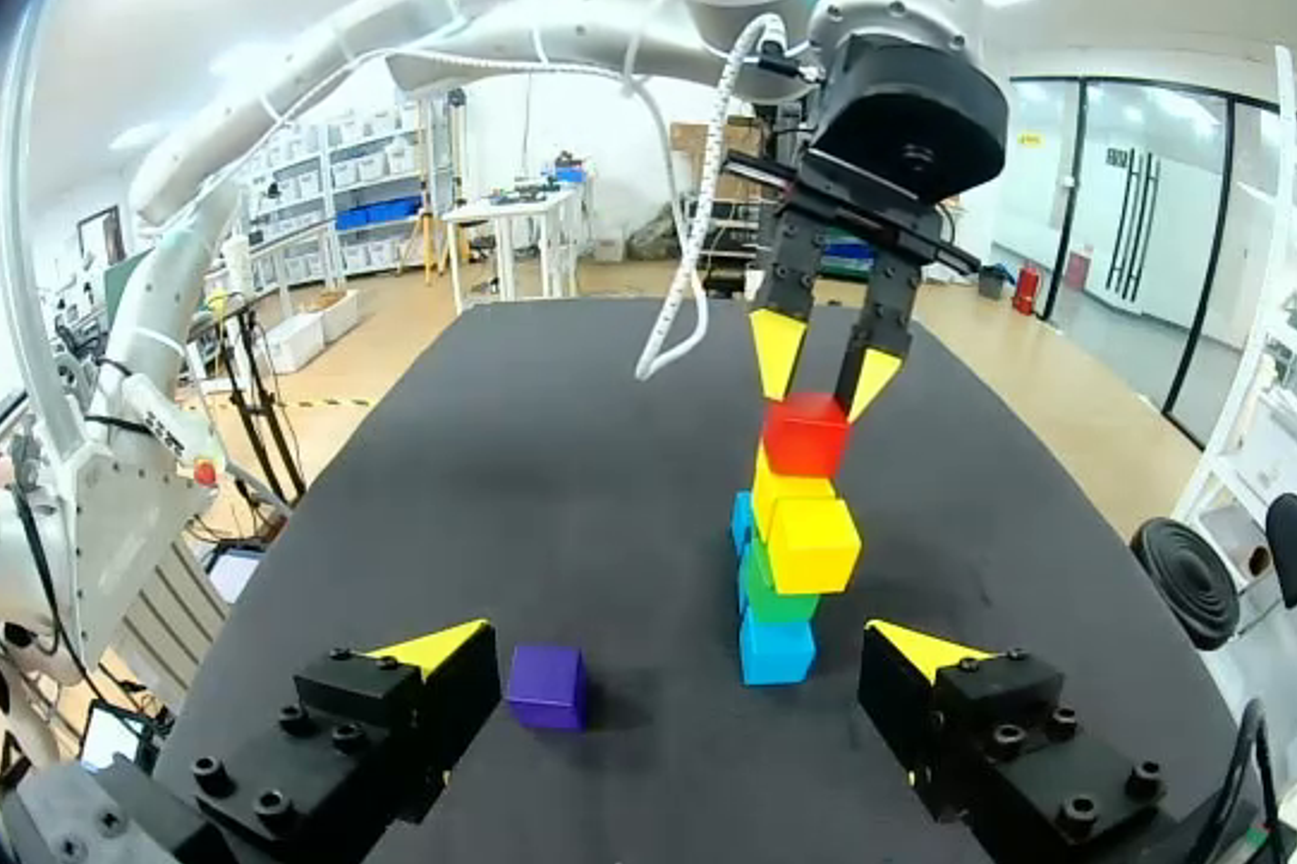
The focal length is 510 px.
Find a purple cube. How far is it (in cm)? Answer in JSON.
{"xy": [546, 690], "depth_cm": 19.1}
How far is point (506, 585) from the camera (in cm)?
27.5
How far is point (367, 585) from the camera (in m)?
0.26
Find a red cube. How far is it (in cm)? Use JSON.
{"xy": [802, 434], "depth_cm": 21.6}
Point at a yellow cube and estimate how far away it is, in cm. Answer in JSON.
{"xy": [812, 546], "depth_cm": 19.2}
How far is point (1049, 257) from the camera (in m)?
3.48
